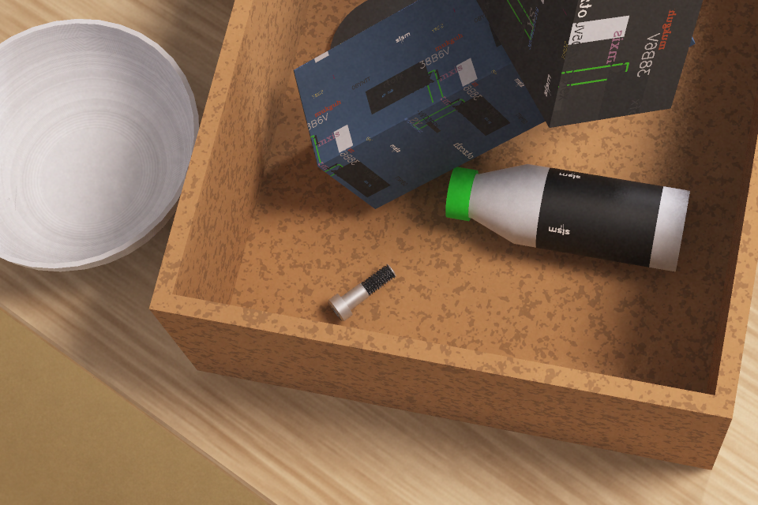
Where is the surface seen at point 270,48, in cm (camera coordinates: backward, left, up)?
(-96.2, 6.3, 11.9)

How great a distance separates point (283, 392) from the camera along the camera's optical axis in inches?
37.62

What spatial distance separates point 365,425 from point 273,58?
0.730ft

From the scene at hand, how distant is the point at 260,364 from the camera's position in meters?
0.917

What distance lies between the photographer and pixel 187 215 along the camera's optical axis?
2.849ft

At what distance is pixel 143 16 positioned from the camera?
104.8 centimetres

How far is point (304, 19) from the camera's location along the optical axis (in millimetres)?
1030

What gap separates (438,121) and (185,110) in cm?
16.6

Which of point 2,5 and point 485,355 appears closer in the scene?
point 485,355

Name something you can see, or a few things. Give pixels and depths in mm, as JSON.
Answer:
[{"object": "bolt", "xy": [360, 293], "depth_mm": 955}]

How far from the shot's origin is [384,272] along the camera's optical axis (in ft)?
3.144

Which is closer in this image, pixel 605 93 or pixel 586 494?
pixel 605 93

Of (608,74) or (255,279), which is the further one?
(255,279)

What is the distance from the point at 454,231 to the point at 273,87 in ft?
0.453

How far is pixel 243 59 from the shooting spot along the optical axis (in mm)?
910

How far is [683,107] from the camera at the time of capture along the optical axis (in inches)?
38.79

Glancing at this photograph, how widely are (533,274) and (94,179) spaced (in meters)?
0.275

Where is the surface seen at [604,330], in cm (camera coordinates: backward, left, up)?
(-94.5, -12.9, -4.5)
